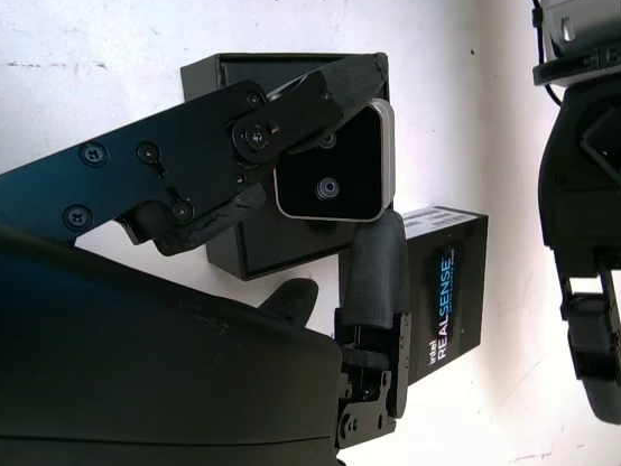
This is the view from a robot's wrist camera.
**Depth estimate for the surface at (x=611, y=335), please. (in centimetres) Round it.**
25 cm

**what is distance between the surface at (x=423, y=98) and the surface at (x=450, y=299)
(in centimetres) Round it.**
12 cm

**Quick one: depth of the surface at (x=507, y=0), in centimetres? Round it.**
30 cm

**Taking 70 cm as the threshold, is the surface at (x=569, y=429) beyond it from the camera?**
no

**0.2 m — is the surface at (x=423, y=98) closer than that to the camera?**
no

